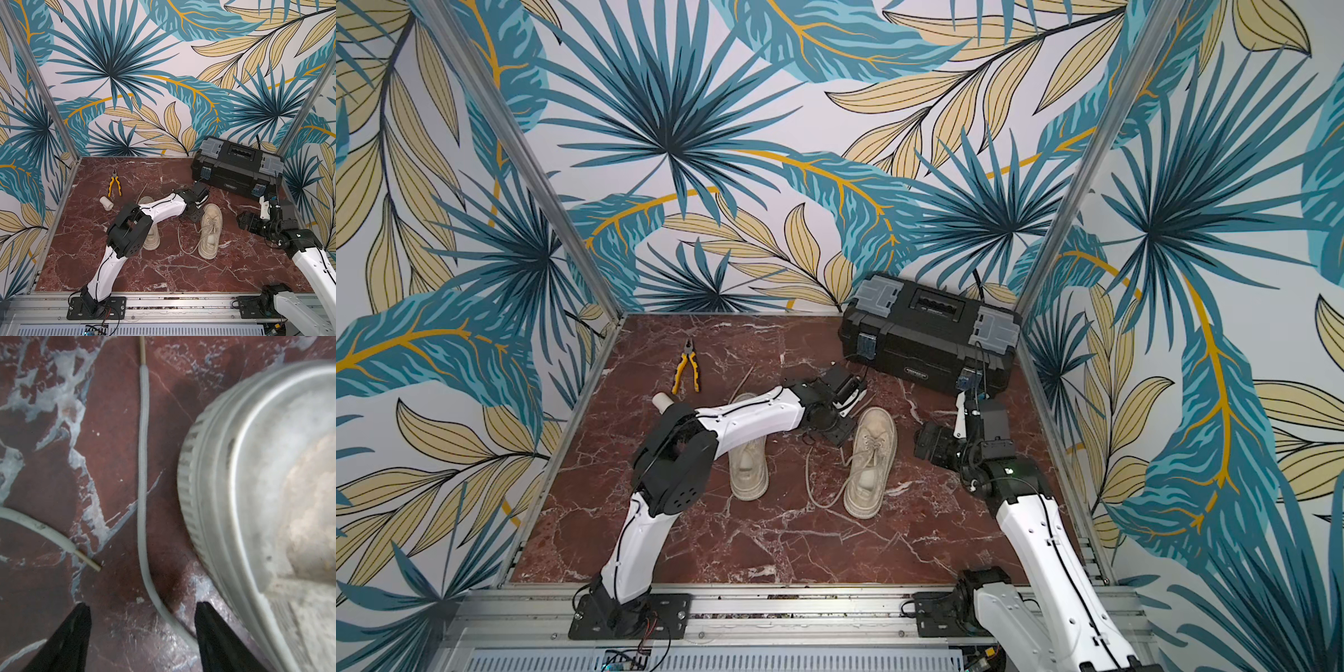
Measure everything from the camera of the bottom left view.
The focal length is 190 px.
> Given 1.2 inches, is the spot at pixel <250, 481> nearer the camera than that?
No.
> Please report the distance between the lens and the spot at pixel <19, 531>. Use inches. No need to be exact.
Approx. 4 inches.
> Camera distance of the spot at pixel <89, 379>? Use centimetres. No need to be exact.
Approx. 11 centimetres.
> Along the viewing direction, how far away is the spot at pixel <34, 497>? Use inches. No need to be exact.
Approx. 4 inches.
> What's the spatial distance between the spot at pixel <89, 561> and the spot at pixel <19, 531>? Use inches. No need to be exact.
Approx. 2 inches.
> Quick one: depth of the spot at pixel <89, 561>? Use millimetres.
Approx. 106 millimetres.
